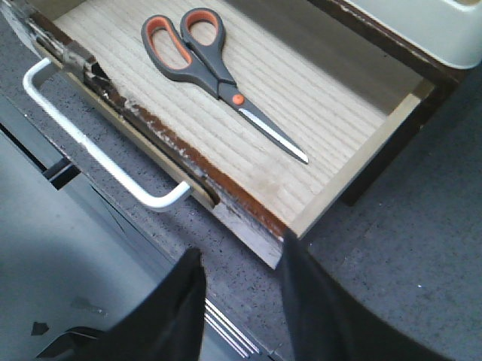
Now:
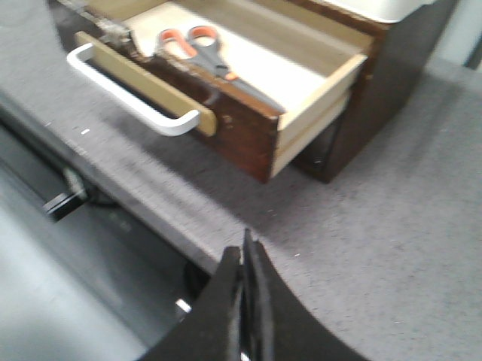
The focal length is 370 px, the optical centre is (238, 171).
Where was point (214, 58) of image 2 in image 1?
[216, 67]
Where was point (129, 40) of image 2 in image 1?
[97, 76]
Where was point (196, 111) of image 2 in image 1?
[186, 185]
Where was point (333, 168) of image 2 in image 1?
[360, 195]
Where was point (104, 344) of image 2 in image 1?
[123, 276]
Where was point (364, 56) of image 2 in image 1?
[420, 100]
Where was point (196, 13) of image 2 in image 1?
out of view
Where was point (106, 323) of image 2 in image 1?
[125, 255]
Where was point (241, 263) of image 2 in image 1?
on the gripper
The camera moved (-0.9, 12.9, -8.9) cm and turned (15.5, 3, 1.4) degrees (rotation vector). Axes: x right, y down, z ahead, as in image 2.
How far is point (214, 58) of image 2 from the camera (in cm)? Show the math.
Same point in image 1: (216, 67)
Lens distortion: small
Corrected for the turn = (216, 67) rotated by (-15.5, -3, -1.4) degrees = (196, 170)
Shift in y = 170 - 58 = 112 px
Pixels from centre = 170 - 171 = -1 px
Depth = (focal length * move down - pixels from centre * move ahead) / shift = (370 * 12.9 - (-1) * (-8.9)) / 112 = (4773 - 8.9) / 112 = 4764.1 / 112 = 42.5 cm
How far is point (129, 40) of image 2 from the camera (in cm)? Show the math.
Same point in image 1: (97, 76)
Lens distortion: small
Corrected for the turn = (97, 76) rotated by (-15.5, -3, -1.4) degrees = (78, 181)
Shift in y = 181 - 40 = 141 px
Pixels from centre = 181 - 171 = 10 px
Depth = (focal length * move down - pixels from centre * move ahead) / shift = (370 * 12.9 - 10 * (-8.9)) / 141 = (4773 - (-89)) / 141 = 4862 / 141 = 34.5 cm
